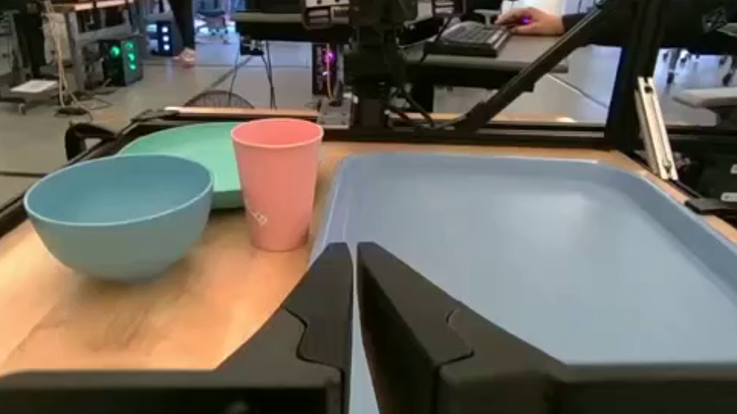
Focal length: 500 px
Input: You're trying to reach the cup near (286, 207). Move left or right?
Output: left
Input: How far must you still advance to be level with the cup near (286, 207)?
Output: 12.4in
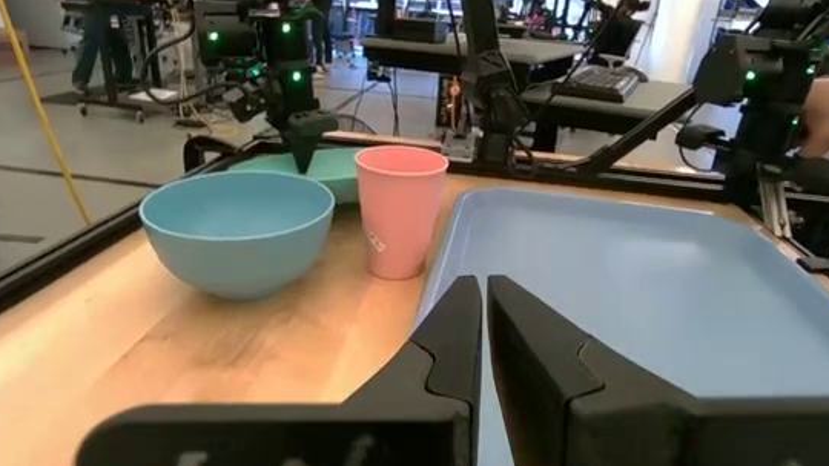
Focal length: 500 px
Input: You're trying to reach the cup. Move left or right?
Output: left
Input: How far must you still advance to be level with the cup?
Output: 12.5in
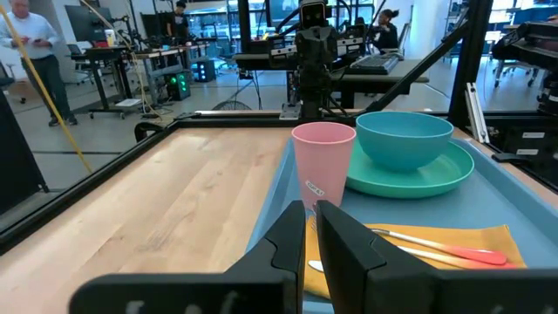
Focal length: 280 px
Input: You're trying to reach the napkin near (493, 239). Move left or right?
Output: right
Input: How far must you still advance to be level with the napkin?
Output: 6.6in
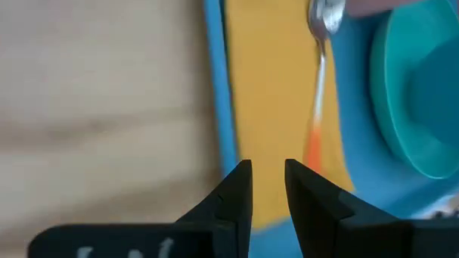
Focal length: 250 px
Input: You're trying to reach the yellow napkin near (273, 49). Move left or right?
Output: right
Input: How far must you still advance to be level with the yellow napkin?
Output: 5.0in
